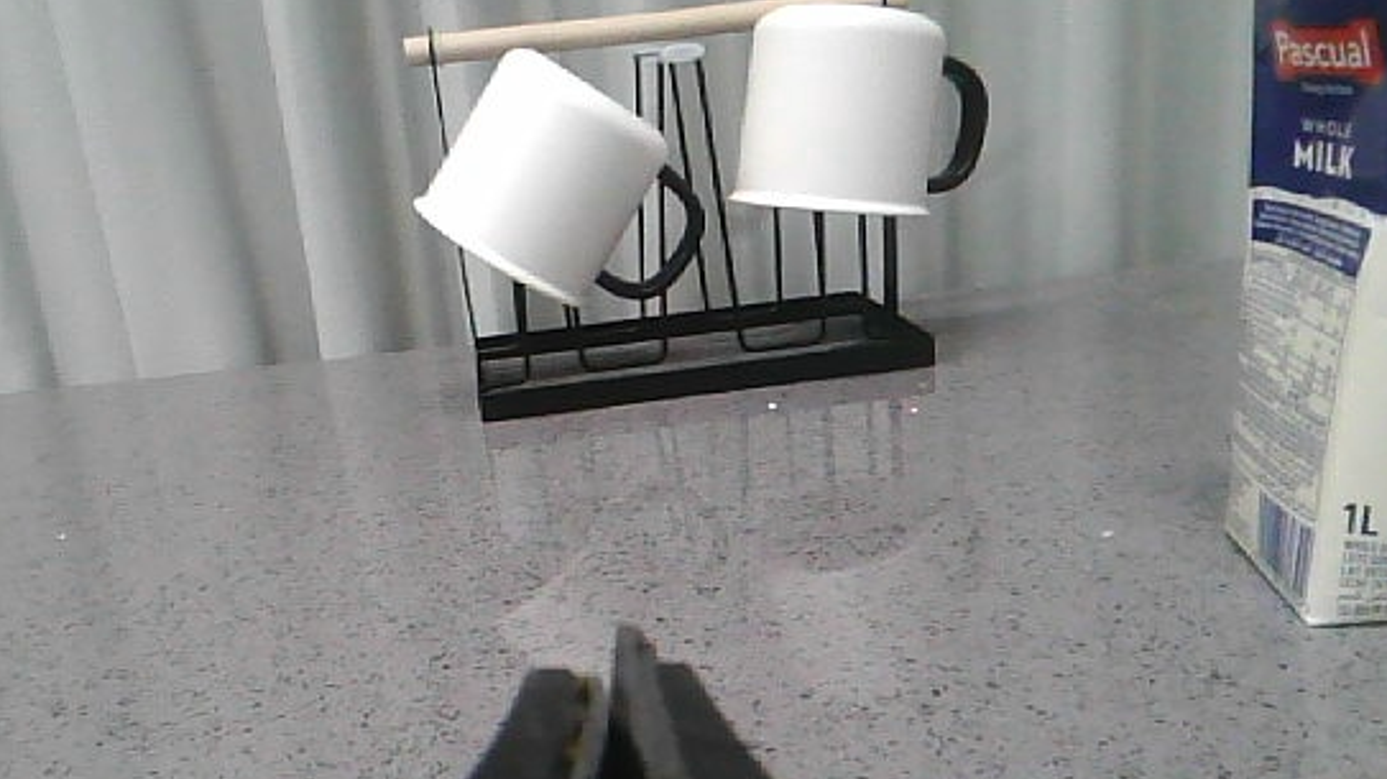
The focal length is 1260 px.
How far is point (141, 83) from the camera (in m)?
0.724
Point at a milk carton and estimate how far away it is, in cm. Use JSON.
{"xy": [1326, 420], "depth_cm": 33.2}
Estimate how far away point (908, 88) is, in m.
0.554
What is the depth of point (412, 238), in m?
0.778
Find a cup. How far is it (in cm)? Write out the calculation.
Location: (537, 190)
Edges: (520, 283), (625, 111)
Size in the image = √((625 - 520)² + (283 - 111)²) = 202 px
Actual size ≈ 8.7 cm
Depth = focal length × actual size / size in the image = 1260 × 8.7 / 202 = 54.3 cm
